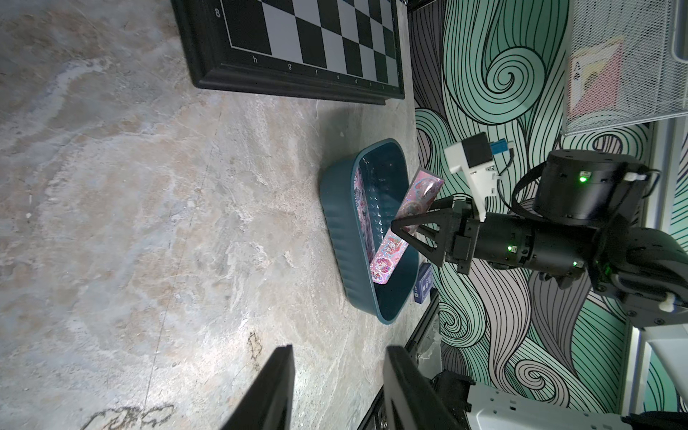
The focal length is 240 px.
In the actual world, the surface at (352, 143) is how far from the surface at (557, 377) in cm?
77.8

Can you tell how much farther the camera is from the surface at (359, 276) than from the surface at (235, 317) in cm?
8.7

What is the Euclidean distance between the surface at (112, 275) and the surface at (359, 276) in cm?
24.6

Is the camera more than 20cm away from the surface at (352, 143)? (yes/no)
yes

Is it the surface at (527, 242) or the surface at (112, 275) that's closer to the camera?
surface at (112, 275)

